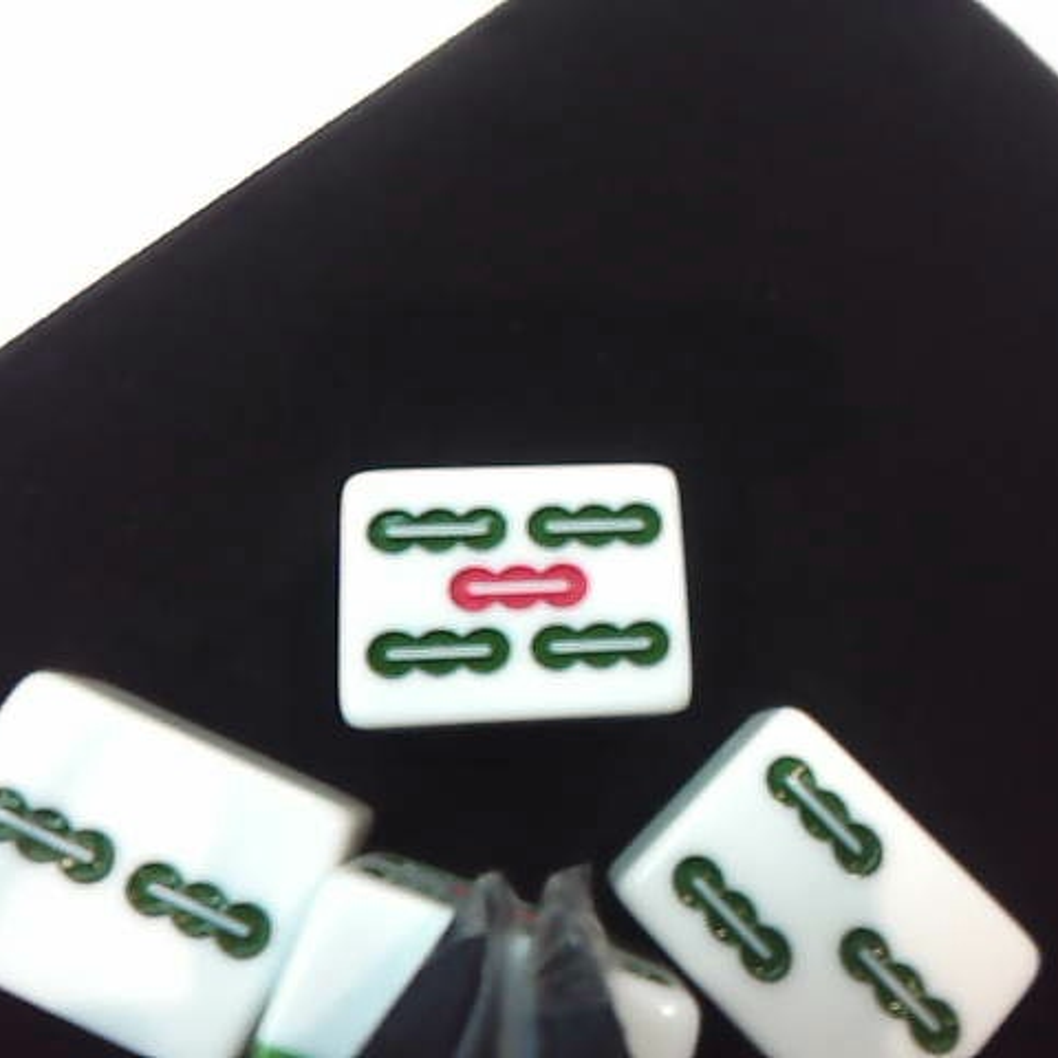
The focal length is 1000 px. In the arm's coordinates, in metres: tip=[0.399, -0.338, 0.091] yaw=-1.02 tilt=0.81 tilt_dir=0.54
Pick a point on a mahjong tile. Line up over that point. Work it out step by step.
Mahjong tile: pixel (512, 594)
Spot straight below the gripper: (540, 903)
Error right in the picture ≈ -0.005 m
Error up in the picture ≈ 0.038 m
Picture right, in the arm's axes = (cos(yaw), sin(yaw)) = (cos(-1.02), sin(-1.02)) = (0.523, -0.852)
Picture up, in the arm's axes = (-sin(yaw), cos(yaw)) = (0.852, 0.523)
Move = error right × picture right + error up × picture up = -0.005 × (0.523, -0.852) + 0.038 × (0.852, 0.523) = (0.030, 0.024) m
Goal = tip + move = (0.399, -0.338) + (0.030, 0.024) = (0.429, -0.314) m
Distance to move = √(0.030² + 0.024²) = 0.038 m
Lined up to begin with (within 0.02 m)? 0.038 ≥ 0.02, so no
